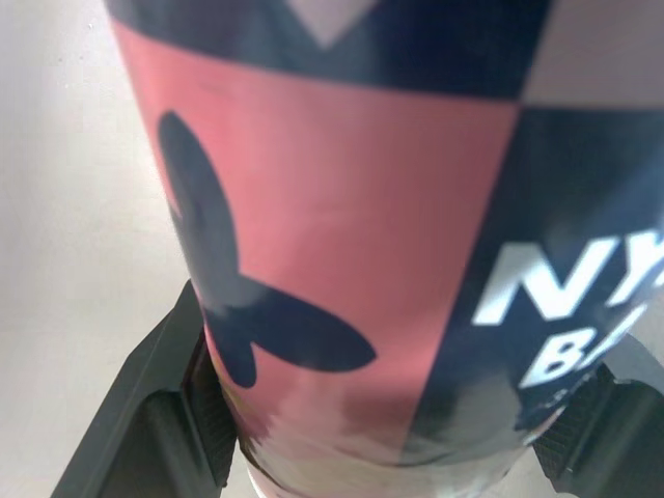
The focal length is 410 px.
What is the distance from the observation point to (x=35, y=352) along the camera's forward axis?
0.399ft

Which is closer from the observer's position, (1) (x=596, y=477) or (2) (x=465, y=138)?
(2) (x=465, y=138)

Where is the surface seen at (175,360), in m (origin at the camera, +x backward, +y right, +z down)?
(-0.061, -0.024, 0.017)

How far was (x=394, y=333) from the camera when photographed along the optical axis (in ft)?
0.17

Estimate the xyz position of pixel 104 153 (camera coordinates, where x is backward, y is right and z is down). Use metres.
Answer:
(-0.130, -0.073, -0.031)

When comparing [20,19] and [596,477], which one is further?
[20,19]

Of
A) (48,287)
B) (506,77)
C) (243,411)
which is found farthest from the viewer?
(48,287)

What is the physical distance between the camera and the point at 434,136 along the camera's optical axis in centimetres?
3.8

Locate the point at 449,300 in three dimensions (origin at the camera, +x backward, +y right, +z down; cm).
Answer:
(-4.7, 1.4, 0.6)

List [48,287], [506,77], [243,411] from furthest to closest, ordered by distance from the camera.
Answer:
[48,287]
[243,411]
[506,77]

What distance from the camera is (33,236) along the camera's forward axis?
4.95 inches

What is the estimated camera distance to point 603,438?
62mm

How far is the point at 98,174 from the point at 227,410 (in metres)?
0.10

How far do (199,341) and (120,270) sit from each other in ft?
0.25

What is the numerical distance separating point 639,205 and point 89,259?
0.14 m

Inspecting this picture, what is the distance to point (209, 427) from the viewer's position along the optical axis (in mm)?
64

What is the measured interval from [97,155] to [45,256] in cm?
3.6

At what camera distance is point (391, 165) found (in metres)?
0.04

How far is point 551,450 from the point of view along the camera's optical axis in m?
0.07

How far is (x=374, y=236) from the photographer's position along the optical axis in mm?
44

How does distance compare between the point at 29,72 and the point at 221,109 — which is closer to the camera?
the point at 221,109

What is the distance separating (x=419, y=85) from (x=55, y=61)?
5.71 inches

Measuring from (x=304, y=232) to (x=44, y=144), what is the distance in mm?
126
